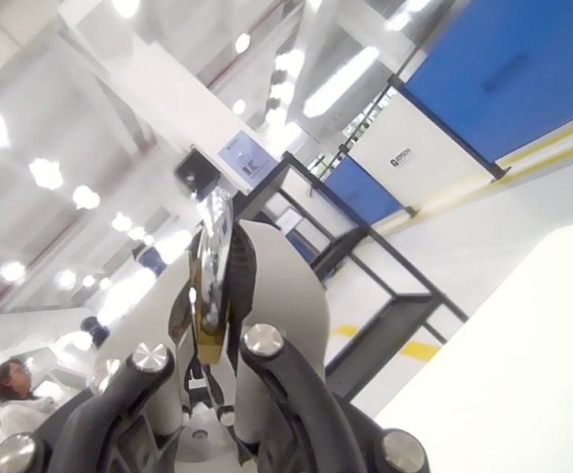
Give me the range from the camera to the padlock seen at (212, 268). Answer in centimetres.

That's 13.3 cm.

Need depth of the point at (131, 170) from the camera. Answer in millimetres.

Approximately 4300 mm.

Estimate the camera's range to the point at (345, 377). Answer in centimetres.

The camera is 131.1 cm from the point at (345, 377).

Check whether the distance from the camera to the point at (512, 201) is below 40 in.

no

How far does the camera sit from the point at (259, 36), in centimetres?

About 434.8 cm.

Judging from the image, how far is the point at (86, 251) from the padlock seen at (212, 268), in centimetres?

About 505.5 cm, straight-line.

